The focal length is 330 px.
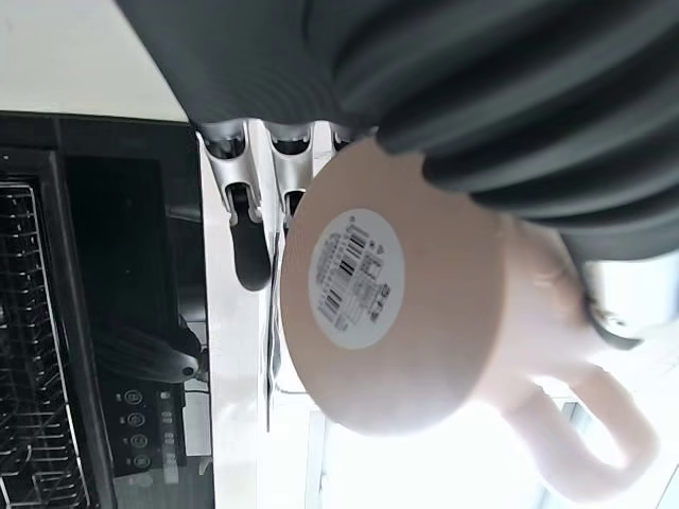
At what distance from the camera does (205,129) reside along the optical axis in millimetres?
102

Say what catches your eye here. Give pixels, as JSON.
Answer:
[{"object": "barcode label", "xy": [361, 276]}]

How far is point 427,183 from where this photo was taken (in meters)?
0.076

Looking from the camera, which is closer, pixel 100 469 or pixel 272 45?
pixel 272 45

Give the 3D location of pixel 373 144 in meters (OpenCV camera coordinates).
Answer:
(0.008, -0.033, 0.087)

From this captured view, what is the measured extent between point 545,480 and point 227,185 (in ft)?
0.431

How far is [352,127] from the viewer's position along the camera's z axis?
0.246 feet

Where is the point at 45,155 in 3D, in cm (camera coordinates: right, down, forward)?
(-22.1, -8.6, 25.0)

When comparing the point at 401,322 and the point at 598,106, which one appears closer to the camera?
the point at 598,106

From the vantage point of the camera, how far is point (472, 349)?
7.6 centimetres

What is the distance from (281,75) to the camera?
0.067 m

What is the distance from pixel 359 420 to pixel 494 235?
2.35 inches

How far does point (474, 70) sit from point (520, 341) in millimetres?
57

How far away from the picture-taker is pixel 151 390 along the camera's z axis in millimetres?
313

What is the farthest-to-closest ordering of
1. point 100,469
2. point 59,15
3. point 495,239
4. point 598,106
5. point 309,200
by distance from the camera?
1. point 100,469
2. point 59,15
3. point 309,200
4. point 495,239
5. point 598,106

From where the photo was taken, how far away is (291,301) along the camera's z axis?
0.110 meters

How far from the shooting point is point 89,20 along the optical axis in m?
0.229

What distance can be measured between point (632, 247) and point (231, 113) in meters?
0.094
